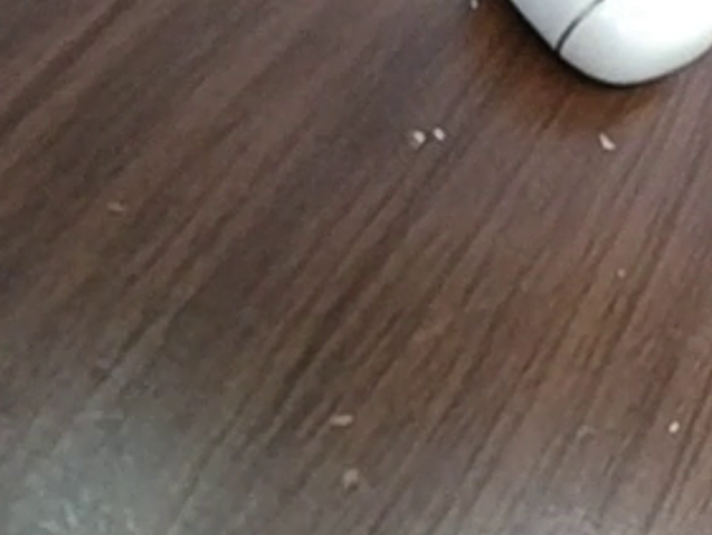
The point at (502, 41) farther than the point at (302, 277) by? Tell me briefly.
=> 4.4 cm.
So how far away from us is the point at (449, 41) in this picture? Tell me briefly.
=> 17.0 cm.
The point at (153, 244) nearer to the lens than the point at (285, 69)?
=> yes
